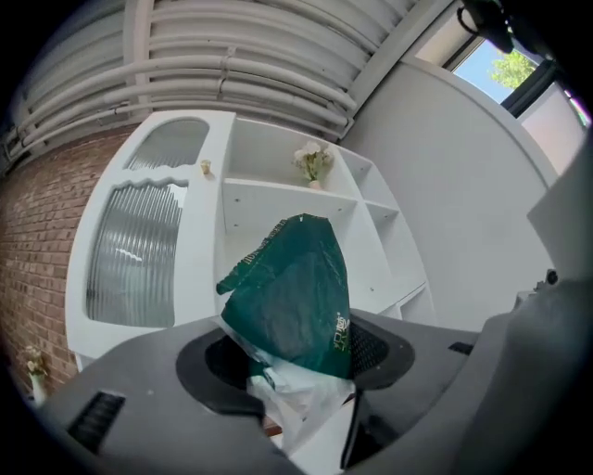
[request] Depth check: which is nearer the camera, the shelf board at [287, 186] or point [321, 142]? Return JSON.
[reply] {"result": "shelf board at [287, 186]"}
[request] What depth does the camera see point [407, 229] at, in millimetres? Return JSON.
[reply] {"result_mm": 518}
[request] So how far away from us is point [397, 208] in this picture, in millimetres? Return JSON.
[reply] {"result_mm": 557}
[request] how far away is the shelf board at [287, 186] from point [256, 166]
Answer in millimetres. Return JSON.
[reply] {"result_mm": 358}
[request] How far does the camera sit from point [289, 194], in millimetres? Return JSON.
[reply] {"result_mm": 348}
